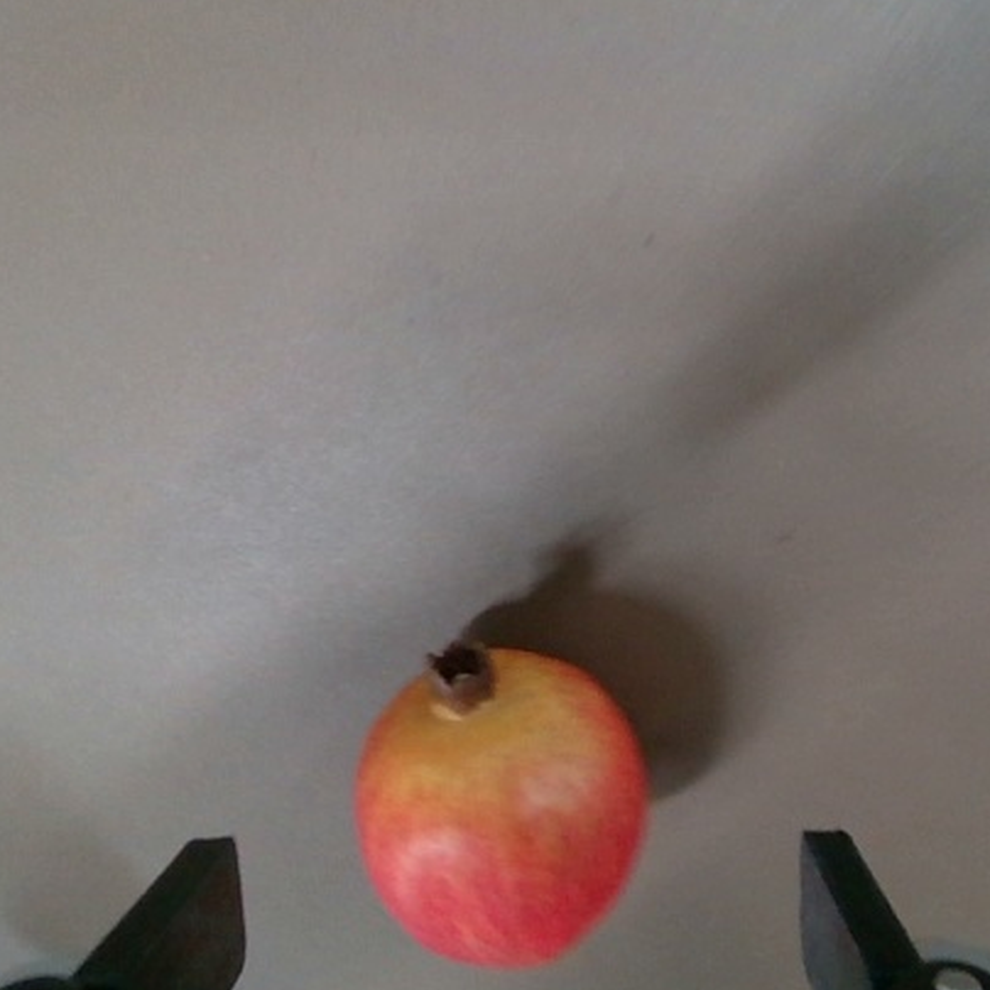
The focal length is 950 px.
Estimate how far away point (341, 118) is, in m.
0.227
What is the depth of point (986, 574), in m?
0.237
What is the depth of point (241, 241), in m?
0.243
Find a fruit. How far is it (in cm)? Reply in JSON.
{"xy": [503, 809], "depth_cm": 21.6}
